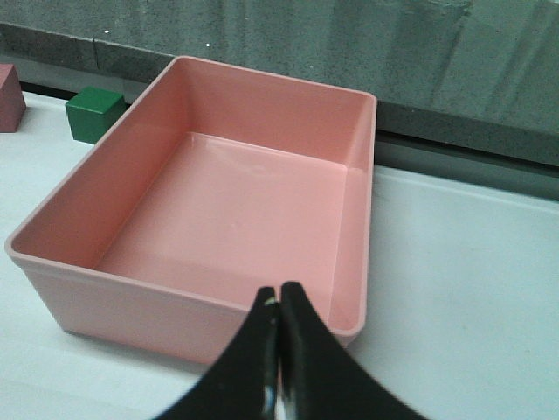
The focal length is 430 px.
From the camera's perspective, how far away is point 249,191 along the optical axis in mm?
497

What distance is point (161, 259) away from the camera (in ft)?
1.341

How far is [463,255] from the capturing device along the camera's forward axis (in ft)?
1.536

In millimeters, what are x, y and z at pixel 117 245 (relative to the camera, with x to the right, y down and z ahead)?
(-153, 44, 414)

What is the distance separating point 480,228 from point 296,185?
8.67 inches

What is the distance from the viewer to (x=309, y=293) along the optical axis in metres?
0.403

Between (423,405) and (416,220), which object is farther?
(416,220)

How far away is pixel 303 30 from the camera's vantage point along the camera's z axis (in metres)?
0.641

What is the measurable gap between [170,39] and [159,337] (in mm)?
390

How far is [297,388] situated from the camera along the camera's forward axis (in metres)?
0.073

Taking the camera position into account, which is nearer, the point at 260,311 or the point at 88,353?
the point at 260,311

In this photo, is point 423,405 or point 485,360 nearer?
point 423,405

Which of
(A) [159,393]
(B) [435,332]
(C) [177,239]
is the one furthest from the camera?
(C) [177,239]

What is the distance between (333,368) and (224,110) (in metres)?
0.490

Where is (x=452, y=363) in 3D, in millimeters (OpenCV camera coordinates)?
(151, 140, 371)

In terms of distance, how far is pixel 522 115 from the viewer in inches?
20.47

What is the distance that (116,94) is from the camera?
0.530 meters

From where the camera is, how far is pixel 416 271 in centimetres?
44.3

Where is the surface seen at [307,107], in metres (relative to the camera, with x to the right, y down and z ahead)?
(0.036, -0.111, 0.514)

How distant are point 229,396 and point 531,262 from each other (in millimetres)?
500

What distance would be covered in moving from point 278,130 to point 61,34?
28.6 cm

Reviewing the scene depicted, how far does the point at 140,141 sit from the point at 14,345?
0.691 feet

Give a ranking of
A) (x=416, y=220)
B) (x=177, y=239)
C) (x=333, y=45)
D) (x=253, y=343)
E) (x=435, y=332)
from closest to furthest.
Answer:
(x=253, y=343)
(x=435, y=332)
(x=177, y=239)
(x=416, y=220)
(x=333, y=45)
